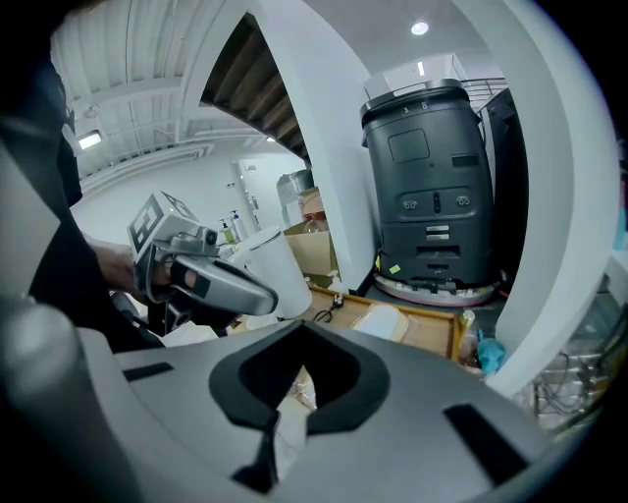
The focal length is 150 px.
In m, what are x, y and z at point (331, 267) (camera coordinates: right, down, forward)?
(0.118, 0.092, 0.815)

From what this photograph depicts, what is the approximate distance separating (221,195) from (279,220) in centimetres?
135.1

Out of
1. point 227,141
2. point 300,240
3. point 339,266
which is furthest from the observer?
point 227,141

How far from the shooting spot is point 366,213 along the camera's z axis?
86.1 centimetres

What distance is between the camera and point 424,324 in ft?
0.836

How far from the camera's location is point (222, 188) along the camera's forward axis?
99.71 inches

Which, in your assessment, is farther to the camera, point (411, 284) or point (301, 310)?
point (411, 284)

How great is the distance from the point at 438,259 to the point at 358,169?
645mm

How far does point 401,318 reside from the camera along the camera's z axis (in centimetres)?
29.0

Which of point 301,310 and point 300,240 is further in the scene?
point 300,240

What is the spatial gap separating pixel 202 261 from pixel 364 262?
85.5 centimetres

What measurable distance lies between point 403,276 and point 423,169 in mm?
517

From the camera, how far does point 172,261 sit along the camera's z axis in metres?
0.116

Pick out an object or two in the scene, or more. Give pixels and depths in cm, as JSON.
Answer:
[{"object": "pack", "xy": [381, 319], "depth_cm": 29.3}]

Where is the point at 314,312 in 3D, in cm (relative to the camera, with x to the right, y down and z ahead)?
(1.4, 18.4, 42.4)

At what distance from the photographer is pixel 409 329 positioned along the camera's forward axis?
0.859 ft

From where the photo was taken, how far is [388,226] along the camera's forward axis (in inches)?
26.55

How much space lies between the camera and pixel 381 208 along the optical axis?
0.686 meters
